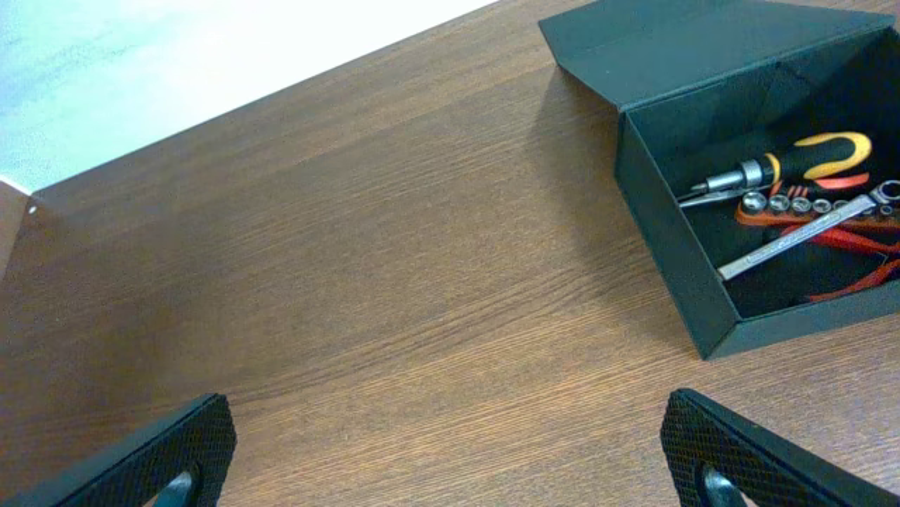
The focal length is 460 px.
How much do the fingers need to go left or right to get in line with the yellow-and-black plastic tool handle? (in mm) Answer in a sentence.
The arm's lateral step to align the jaws with the yellow-and-black plastic tool handle is 276 millimeters right.
Looking down the gripper's axis, how far ahead of the tips is the yellow-and-black plastic tool handle? (in mm) Answer in a sentence.
The axial distance from the jaws to the yellow-and-black plastic tool handle is 262 millimeters.
